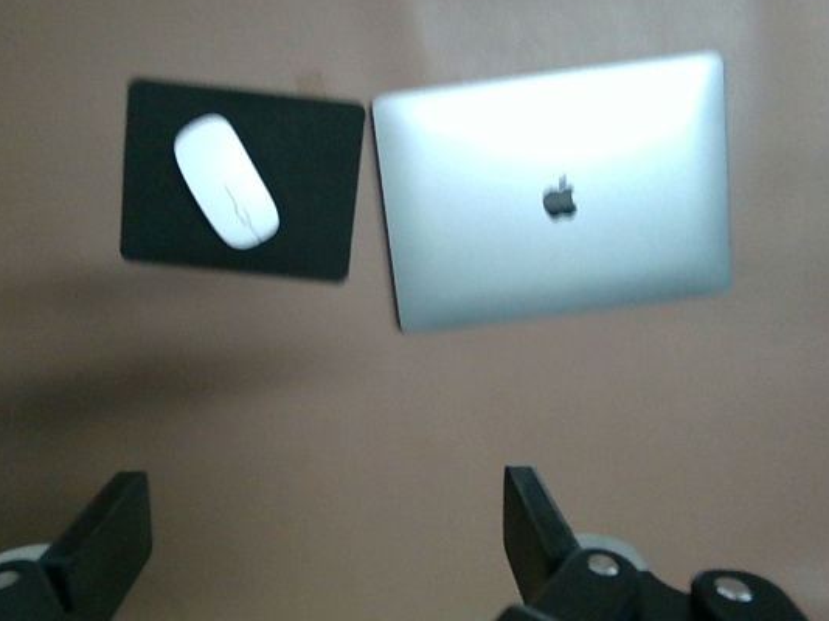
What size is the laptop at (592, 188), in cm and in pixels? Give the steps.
True span ≈ 30.2 cm
Opposite edges: (386, 215), (725, 171)
Span in pixels = √((725 - 386)² + (215 - 171)²) = 342 px
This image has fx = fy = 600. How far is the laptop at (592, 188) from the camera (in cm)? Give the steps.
Distance = focal length × true span / span in pixels = 600 × 30.2 / 342 = 53.0 cm
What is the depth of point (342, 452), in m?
0.574
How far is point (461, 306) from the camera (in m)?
0.546
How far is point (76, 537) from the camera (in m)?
0.117
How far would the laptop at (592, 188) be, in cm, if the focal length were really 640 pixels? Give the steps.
Distance = focal length × true span / span in pixels = 640 × 30.2 / 342 = 56.5 cm
